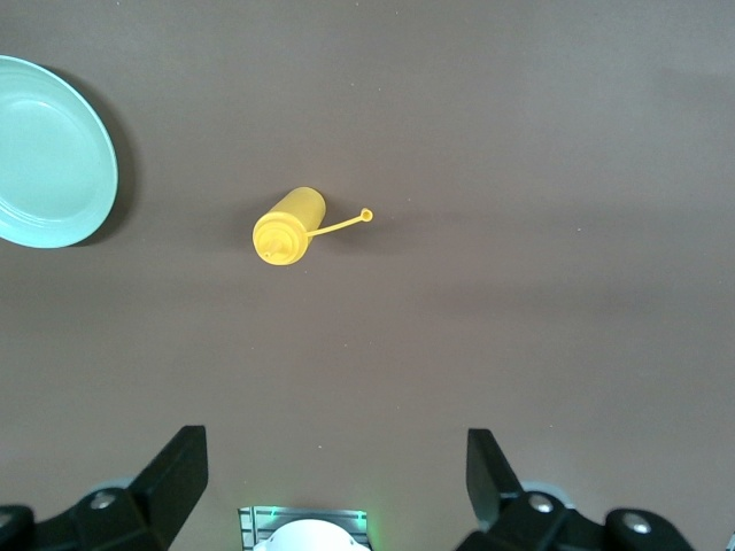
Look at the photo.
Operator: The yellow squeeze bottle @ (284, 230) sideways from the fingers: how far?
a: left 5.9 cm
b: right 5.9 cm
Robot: a: left 5.9 cm
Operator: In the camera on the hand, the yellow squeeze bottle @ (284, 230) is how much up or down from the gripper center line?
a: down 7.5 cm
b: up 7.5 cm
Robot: b: up 7.5 cm
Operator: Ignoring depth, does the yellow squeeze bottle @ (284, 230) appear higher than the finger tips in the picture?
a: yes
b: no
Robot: a: yes
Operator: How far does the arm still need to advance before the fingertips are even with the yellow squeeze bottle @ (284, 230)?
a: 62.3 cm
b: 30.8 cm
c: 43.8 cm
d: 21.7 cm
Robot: d: 21.7 cm
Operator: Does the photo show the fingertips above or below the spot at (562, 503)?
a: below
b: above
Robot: b: above
